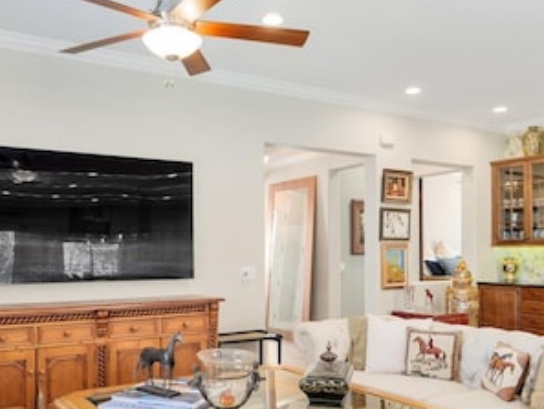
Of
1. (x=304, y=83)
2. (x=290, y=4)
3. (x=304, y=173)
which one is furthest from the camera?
(x=304, y=173)

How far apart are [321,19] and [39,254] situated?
2.66 meters

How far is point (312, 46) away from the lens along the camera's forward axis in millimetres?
4473

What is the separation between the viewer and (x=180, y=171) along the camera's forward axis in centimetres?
481

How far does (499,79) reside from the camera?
5459 millimetres

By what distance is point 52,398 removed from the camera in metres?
3.65

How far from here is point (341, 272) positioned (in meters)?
7.70

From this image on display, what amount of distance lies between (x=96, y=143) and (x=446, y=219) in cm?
580

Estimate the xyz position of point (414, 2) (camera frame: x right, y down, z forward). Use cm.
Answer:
(90, -127, 376)

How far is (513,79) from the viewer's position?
18.0 feet

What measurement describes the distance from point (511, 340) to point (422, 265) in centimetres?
478

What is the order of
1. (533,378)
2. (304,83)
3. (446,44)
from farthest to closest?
(304,83), (446,44), (533,378)

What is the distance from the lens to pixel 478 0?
12.3 ft

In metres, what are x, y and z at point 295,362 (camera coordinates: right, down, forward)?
(0.27, 1.88, 6.50)

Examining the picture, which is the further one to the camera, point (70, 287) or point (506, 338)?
point (70, 287)

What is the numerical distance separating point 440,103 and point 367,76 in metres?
1.41

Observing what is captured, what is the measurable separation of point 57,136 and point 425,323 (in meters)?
3.07

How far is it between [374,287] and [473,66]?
247cm

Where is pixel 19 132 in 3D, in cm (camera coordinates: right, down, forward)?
(-190, -53, 413)

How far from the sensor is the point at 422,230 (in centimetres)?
827

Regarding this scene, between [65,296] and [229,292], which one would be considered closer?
[65,296]

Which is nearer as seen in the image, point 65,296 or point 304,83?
point 65,296

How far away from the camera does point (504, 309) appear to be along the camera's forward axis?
6.65m
